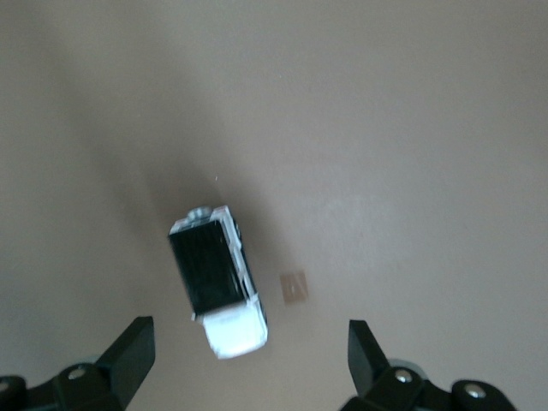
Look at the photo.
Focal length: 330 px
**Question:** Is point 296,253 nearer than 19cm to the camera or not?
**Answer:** no

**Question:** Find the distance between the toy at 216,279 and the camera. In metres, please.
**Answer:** 0.257m or so.

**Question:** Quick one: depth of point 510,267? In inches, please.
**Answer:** It's roughly 12.1in from the lens.

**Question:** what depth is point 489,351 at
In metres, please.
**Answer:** 0.312m or so.

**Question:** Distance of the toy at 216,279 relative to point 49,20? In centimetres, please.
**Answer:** They're about 26.9cm apart.

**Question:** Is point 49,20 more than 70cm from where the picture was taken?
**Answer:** no

